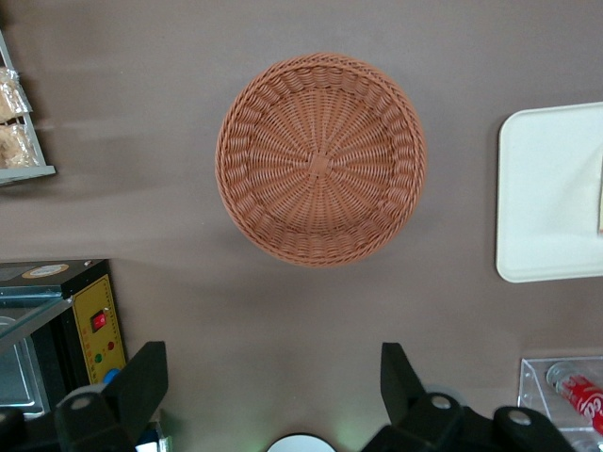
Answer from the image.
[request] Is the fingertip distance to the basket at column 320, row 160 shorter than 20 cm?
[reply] No
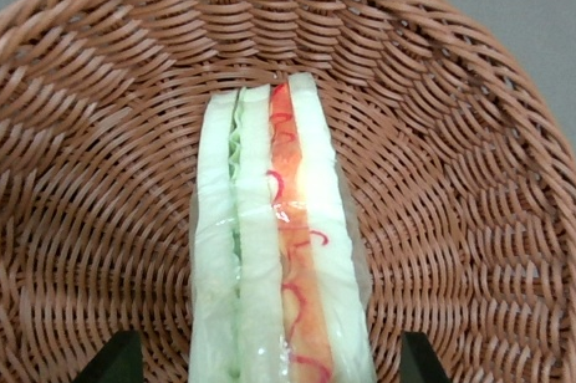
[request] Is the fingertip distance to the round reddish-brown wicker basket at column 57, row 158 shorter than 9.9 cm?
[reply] No
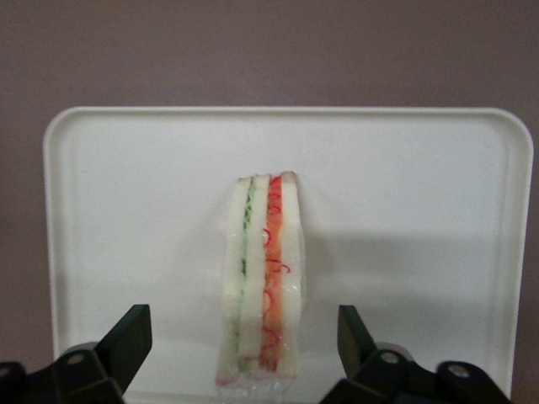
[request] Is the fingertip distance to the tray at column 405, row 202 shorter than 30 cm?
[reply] Yes
